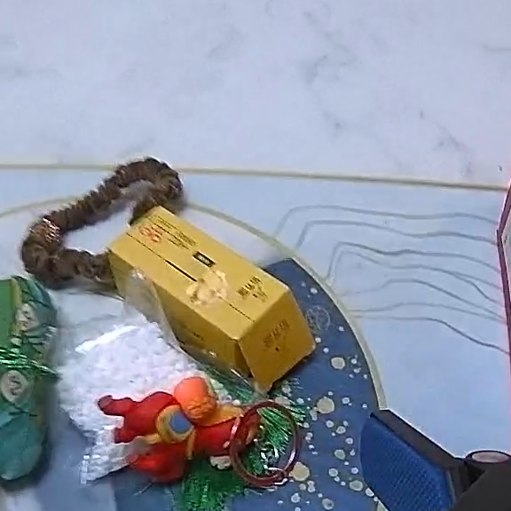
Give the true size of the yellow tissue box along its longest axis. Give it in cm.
about 8.7 cm
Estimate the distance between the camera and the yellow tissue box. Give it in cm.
about 23.9 cm
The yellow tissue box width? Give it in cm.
about 4.0 cm
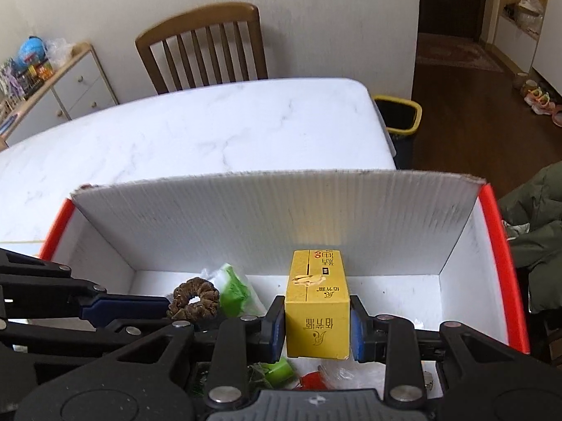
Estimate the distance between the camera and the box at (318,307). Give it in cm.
about 12.4 cm
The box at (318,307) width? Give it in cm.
about 2.7 cm
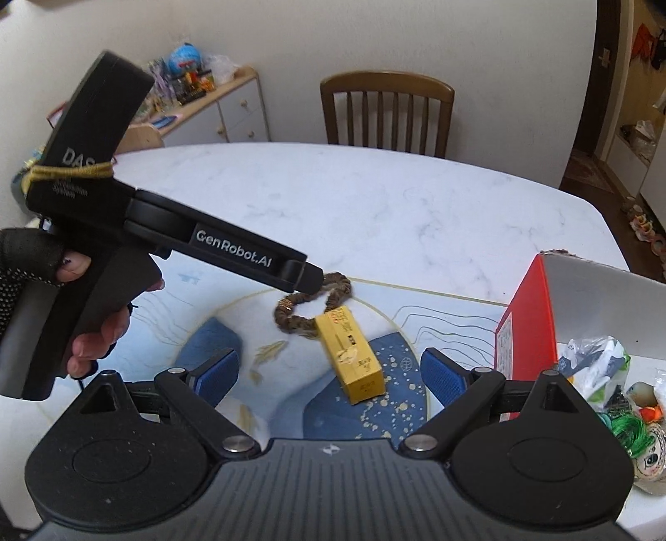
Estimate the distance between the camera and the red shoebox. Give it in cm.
about 21.2 cm
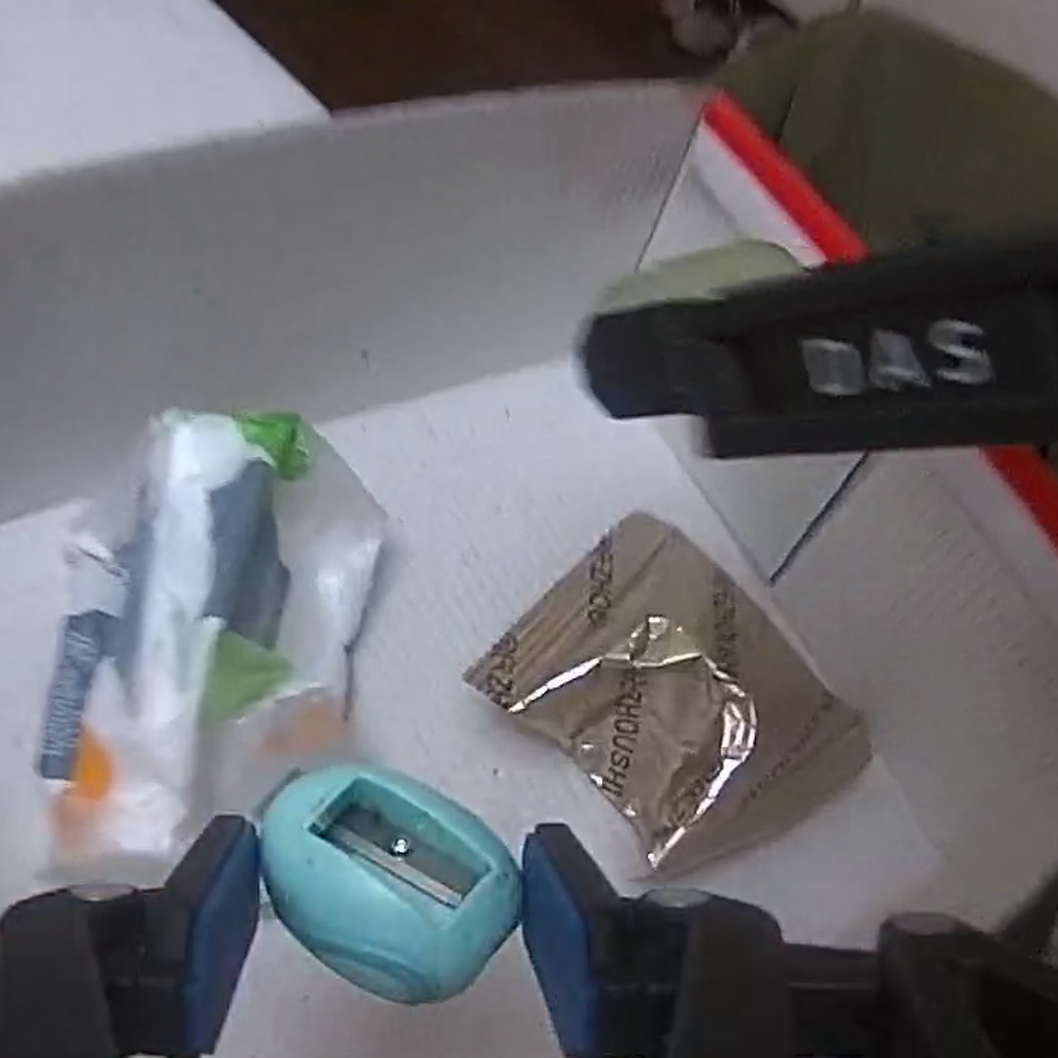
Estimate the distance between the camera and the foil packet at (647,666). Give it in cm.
about 26.3 cm
